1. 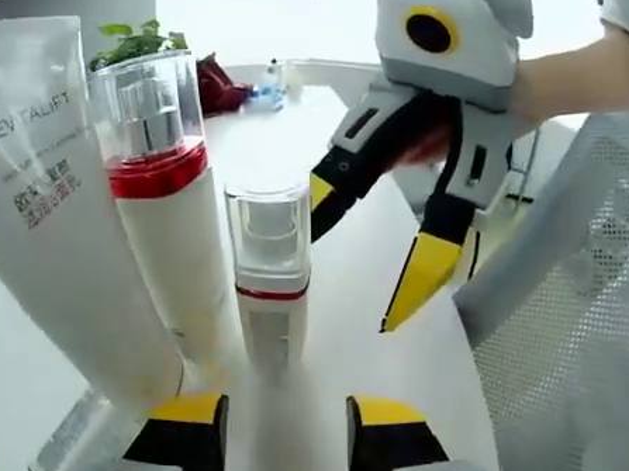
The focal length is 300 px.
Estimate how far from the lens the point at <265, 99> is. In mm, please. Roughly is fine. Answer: Approx. 804 millimeters.
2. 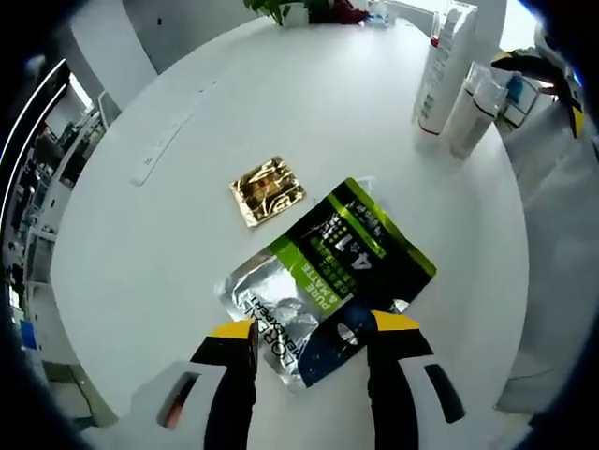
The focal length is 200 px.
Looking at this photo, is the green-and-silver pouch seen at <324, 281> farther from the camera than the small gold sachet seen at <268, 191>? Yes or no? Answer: No.
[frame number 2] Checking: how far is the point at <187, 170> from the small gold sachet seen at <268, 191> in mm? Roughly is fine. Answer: Approx. 129 millimeters.
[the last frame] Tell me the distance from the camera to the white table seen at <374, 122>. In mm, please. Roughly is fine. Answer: Approx. 220 millimeters.
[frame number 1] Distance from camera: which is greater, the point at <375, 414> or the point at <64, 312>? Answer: The point at <375, 414>.
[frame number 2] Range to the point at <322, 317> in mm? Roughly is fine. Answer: Approx. 144 millimeters.
